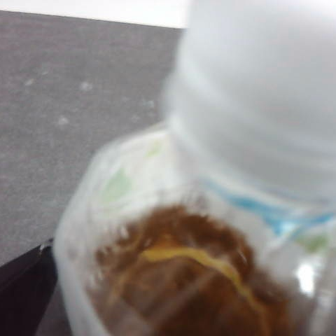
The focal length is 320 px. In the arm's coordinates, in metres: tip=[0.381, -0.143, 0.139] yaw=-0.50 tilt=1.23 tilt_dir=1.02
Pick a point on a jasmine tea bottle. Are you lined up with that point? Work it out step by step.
Jasmine tea bottle: pixel (184, 266)
Spot straight below the gripper: (168, 316)
Error right in the picture ≈ 0.008 m
Error up in the picture ≈ 0.031 m
Picture right, in the arm's axes = (cos(yaw), sin(yaw)) = (cos(-0.50), sin(-0.50)) = (0.878, -0.479)
Picture up, in the arm's axes = (-sin(yaw), cos(yaw)) = (0.479, 0.878)
Move = error right · picture right + error up · picture up = 0.008 · (0.878, -0.479) + 0.031 · (0.479, 0.878) = (0.022, 0.023) m
New position = tip + move = (0.381, -0.143) + (0.022, 0.023) = (0.403, -0.120) m
Length of the move = √(0.022² + 0.023²) = 0.032 m
Lined up (within 0.02 m)? 0.032 ≥ 0.02, so no
